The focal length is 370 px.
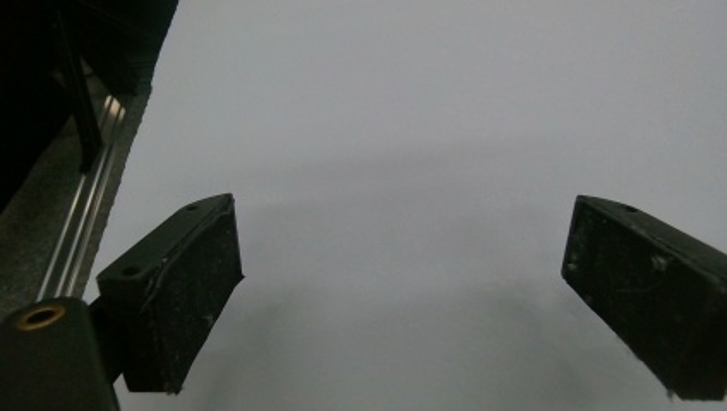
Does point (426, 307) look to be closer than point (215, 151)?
Yes

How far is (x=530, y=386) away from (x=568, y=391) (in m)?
0.011

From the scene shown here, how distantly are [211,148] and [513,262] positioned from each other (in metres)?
0.148

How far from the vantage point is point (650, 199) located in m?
0.146

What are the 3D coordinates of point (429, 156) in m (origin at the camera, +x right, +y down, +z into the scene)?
(0.030, -0.022, 0.170)

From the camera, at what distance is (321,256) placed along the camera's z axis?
14.7 centimetres

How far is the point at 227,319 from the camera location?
135 mm

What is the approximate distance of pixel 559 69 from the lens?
0.642 feet

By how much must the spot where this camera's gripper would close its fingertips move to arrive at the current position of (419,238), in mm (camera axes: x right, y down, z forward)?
(12, 6, 33)

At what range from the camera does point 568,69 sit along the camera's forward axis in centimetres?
19.5

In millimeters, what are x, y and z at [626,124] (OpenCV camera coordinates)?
(121, -38, 170)

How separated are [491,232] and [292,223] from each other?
0.081 m

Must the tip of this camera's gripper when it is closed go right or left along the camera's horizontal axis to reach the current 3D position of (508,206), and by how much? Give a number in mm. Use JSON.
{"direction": "right", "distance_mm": 49}

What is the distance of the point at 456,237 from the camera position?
14.6 cm

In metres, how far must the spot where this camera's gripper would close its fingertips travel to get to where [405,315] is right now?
0.035

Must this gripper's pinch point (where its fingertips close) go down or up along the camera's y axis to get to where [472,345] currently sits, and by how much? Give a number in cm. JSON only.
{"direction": "down", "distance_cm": 3.8}

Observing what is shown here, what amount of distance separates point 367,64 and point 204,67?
0.098m

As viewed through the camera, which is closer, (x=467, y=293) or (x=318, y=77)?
(x=467, y=293)

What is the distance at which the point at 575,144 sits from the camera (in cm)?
16.6

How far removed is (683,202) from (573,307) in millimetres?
66

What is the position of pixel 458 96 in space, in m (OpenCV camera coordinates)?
(0.049, -0.056, 0.190)

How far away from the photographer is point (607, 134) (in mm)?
168

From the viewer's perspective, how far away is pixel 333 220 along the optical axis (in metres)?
0.156

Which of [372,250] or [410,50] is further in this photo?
[410,50]
